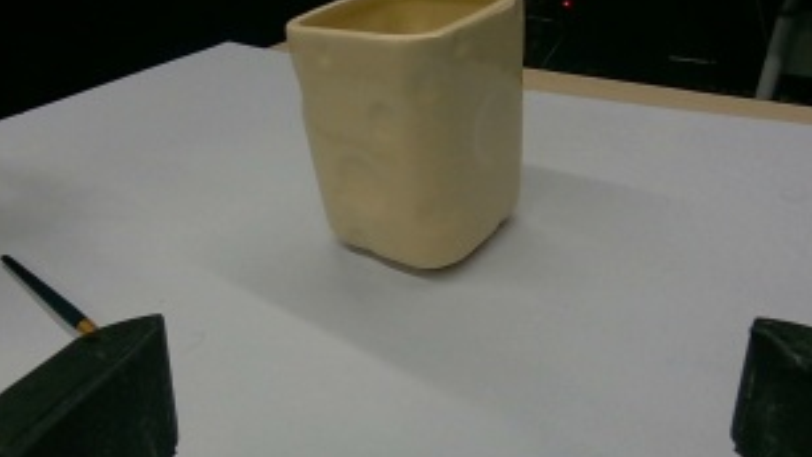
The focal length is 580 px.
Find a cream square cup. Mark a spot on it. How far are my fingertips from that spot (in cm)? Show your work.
Where the fingertips would meet: pixel (445, 330), depth ≈ 11.2 cm
Cream square cup: pixel (415, 120), depth ≈ 22.5 cm
Forward = object depth - fingertip depth = 22.5 - 11.2 = 11.3 cm
Right of the fingertips ≈ -0.3 cm
Down from the fingertips ≈ -7.5 cm
Distance = √(forward² + right² + down²) = √(11.3² + (-0.3)² + (-7.5)²) = 13.6 cm
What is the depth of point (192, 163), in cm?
41.4
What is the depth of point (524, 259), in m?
0.282
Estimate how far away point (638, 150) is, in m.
0.357
